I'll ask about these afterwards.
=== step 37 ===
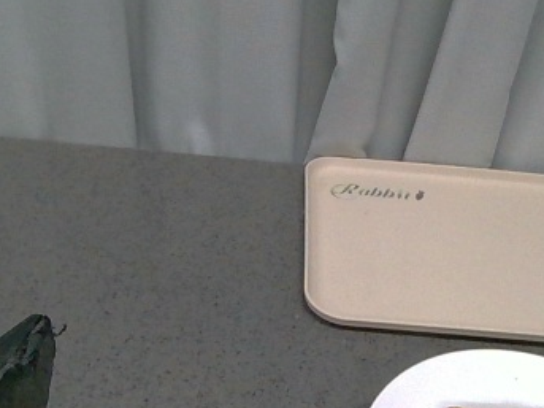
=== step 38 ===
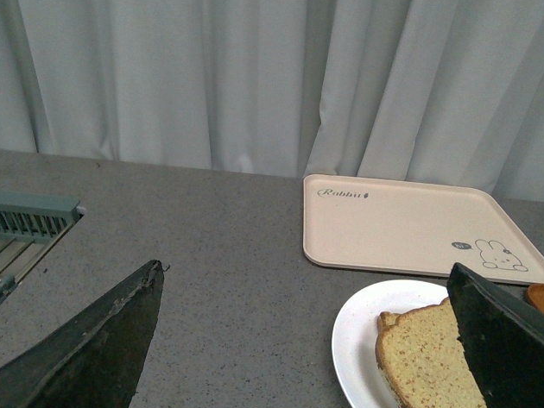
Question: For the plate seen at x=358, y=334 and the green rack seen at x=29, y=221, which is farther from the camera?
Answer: the green rack

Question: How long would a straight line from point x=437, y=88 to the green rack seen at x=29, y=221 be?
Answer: 0.755 metres

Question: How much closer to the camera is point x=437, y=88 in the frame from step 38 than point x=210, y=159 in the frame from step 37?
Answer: 0.115 metres

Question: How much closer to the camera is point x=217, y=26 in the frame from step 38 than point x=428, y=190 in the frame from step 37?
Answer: 0.113 metres

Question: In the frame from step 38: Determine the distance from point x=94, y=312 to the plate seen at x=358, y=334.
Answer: 0.356 metres

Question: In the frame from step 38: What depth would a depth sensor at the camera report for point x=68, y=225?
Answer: 0.590 metres

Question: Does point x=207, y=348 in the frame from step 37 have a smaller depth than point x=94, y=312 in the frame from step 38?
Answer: no

